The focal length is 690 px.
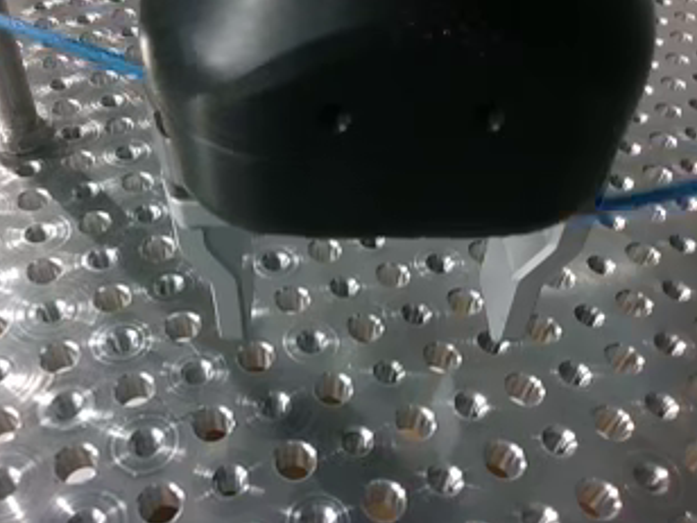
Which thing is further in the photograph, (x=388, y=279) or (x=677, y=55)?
(x=677, y=55)

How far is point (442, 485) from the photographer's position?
14.4 centimetres

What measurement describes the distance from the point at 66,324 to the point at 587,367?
4.95 inches

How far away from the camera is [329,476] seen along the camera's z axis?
0.142m

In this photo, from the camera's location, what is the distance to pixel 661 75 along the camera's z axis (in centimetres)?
26.7

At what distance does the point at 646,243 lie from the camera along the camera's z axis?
7.90 inches

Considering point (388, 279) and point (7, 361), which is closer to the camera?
point (7, 361)

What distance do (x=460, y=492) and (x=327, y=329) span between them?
1.96 inches

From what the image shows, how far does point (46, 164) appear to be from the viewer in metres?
0.202

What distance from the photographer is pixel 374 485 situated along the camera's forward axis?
0.465 ft

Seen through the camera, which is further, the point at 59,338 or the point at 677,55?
the point at 677,55

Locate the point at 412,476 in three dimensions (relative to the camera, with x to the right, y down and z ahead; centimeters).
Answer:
(1.4, 4.5, 14.4)

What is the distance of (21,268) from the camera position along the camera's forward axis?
174 millimetres

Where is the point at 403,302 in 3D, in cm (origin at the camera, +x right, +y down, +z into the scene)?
(1.4, 1.0, 17.7)

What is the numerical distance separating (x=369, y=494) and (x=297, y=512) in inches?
0.61

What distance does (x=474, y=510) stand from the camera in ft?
0.459

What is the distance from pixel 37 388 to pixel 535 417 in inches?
4.40
